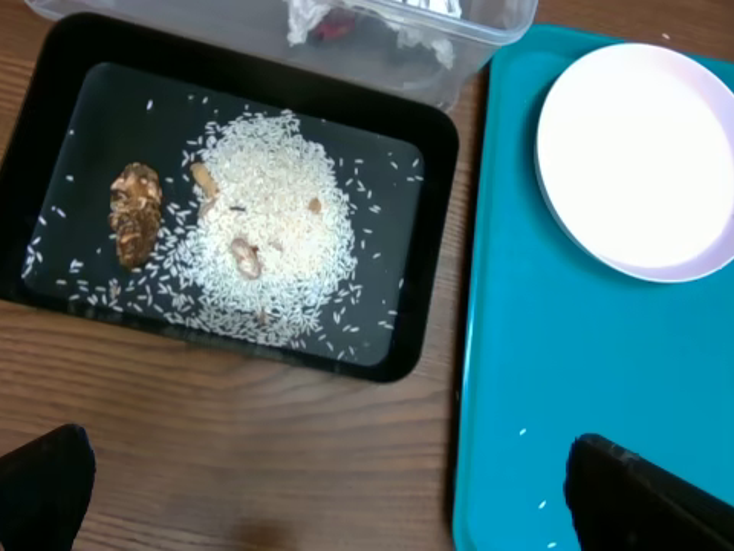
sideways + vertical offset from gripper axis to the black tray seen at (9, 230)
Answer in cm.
Shift 19.9 centimeters to the left and 3.6 centimeters down.
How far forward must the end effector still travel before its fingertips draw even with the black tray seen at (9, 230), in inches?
8.4 inches more.
